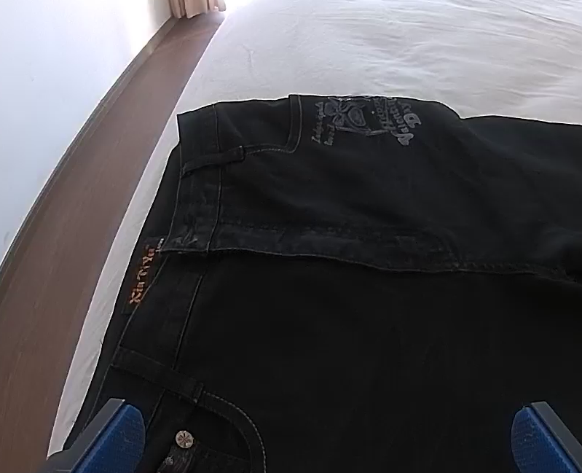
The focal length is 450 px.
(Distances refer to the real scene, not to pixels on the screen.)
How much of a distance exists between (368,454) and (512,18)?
2.451 ft

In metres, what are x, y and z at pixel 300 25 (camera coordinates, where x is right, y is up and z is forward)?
(0.008, 0.290, 0.570)

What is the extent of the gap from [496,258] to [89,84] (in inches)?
62.71

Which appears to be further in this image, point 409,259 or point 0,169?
point 0,169

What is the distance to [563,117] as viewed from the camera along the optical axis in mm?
411

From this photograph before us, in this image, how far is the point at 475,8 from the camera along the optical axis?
658mm

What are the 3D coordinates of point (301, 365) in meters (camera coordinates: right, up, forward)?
(0.004, -0.058, 0.196)

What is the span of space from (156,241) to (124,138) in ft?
4.416

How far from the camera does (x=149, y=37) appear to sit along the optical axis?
1913 millimetres

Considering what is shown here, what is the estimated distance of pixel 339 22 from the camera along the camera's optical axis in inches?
22.63

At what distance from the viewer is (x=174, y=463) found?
0.169 m

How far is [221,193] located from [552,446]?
22.5cm

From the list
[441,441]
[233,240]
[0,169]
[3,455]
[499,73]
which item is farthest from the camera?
[0,169]

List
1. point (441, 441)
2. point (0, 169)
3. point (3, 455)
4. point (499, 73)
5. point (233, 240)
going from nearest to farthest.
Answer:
point (441, 441) → point (233, 240) → point (499, 73) → point (3, 455) → point (0, 169)

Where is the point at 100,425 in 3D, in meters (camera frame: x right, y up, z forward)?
(-0.044, -0.042, 0.090)

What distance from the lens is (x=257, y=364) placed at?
0.644 ft

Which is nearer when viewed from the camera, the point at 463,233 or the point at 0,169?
the point at 463,233

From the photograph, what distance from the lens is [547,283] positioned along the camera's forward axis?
0.217 meters

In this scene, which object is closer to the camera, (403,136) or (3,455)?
(403,136)

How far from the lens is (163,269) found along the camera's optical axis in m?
0.230

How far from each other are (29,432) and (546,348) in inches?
37.97

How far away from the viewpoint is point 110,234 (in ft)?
3.749

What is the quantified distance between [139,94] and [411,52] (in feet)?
4.676
